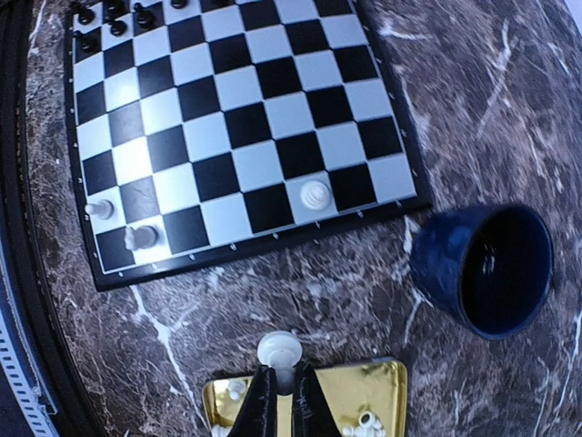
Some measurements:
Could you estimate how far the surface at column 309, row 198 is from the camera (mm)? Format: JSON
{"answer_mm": 215}
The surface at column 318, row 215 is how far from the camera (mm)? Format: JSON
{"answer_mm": 223}
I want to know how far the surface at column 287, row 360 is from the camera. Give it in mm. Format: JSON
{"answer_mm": 100}
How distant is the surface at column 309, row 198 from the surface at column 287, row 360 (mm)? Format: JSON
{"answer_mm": 133}
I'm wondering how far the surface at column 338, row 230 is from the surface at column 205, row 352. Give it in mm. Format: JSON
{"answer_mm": 149}
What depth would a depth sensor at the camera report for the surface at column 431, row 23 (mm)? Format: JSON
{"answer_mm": 239}
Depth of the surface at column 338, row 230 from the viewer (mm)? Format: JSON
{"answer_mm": 223}
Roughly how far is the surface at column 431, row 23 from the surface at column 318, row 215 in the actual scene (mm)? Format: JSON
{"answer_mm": 223}
